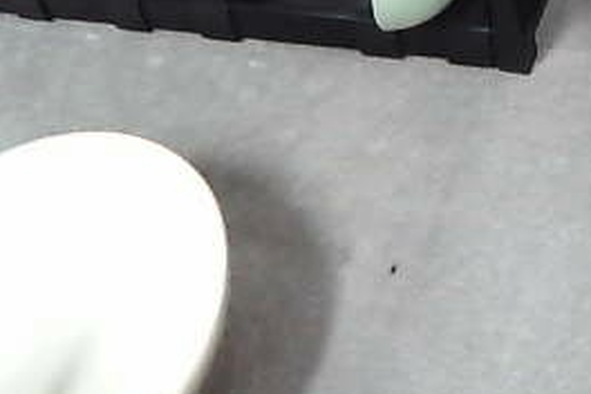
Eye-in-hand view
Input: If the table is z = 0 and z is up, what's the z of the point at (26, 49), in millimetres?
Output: about 0 mm
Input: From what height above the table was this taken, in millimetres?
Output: about 379 mm
